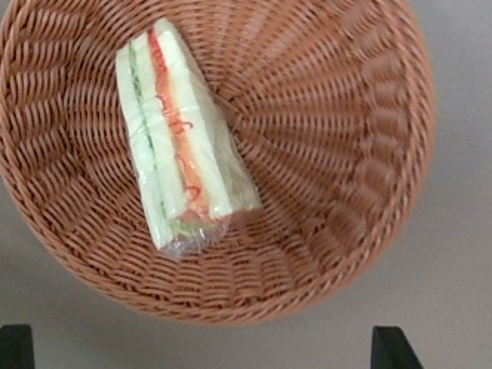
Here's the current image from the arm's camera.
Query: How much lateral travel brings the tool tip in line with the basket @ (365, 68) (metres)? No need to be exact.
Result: 0.09 metres to the right.
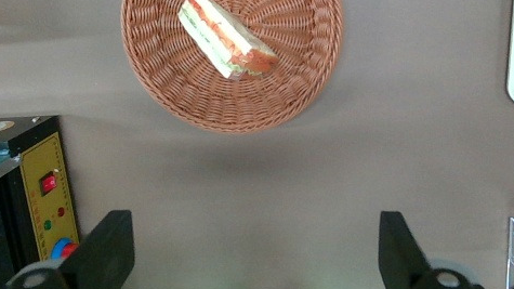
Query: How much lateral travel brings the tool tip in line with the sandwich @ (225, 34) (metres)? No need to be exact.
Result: 0.06 metres to the left.
